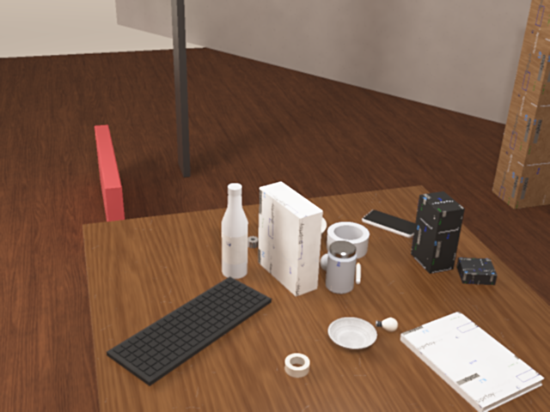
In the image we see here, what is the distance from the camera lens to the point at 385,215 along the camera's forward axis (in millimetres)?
1884

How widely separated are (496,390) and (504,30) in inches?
134.57

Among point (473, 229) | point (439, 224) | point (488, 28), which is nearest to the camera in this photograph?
point (439, 224)

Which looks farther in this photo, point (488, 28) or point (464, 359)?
point (488, 28)

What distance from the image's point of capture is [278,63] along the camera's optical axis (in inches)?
212.66

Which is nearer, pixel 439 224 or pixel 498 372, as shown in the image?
pixel 498 372

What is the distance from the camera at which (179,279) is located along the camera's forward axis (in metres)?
1.597

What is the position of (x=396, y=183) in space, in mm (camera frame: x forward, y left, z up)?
(3610, -650, 122)

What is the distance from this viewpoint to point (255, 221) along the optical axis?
1.850m

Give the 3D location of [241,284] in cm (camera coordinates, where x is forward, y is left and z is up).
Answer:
(156.1, 7.9, -18.2)

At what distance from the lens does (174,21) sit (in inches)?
129.97

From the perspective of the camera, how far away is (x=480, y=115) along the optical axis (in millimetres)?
4506

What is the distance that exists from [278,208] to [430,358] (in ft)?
1.503

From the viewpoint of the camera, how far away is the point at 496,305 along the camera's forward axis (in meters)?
1.540

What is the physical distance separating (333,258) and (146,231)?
541mm

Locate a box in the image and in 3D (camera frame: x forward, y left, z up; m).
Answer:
[476,271], at (1.607, -0.480, -0.157)

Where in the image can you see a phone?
(390, 223)

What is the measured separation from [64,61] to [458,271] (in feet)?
14.623

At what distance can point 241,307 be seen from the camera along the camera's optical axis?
148.0 cm
